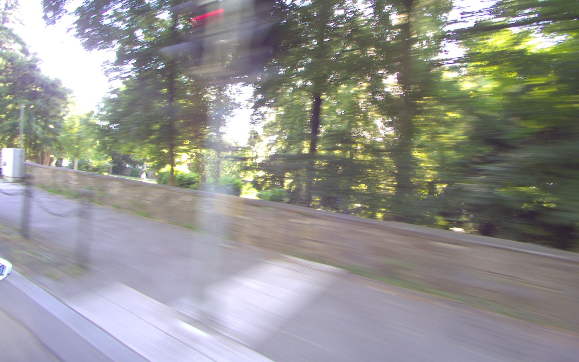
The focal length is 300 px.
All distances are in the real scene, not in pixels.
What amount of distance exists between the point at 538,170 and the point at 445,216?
7.41 ft

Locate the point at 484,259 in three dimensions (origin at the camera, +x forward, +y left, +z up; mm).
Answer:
(3699, -2401, -844)

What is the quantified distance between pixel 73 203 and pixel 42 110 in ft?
43.3

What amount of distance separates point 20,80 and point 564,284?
994 inches

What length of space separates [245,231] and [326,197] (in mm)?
2216

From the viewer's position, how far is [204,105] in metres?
9.18

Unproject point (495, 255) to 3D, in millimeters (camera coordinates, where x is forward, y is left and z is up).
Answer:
(3642, -2506, -788)

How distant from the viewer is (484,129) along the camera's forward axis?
519cm

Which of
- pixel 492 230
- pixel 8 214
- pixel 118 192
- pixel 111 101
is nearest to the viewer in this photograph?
pixel 8 214

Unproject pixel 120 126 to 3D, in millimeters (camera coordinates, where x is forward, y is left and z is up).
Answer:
(11872, 6789, 2414)

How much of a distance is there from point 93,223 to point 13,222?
1387 millimetres

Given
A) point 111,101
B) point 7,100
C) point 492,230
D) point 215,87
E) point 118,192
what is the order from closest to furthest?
point 215,87
point 118,192
point 111,101
point 492,230
point 7,100

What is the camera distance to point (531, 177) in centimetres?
461

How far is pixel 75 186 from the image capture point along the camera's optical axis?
960 cm

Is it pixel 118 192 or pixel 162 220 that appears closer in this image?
pixel 162 220

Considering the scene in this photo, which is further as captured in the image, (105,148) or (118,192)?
(105,148)

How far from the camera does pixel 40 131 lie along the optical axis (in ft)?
58.5

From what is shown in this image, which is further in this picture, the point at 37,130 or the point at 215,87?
the point at 37,130

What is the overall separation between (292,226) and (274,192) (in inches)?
138

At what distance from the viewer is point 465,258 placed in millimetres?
3818

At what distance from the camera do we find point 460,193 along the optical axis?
607 cm

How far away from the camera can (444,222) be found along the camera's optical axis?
688 centimetres

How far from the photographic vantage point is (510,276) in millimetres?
3586
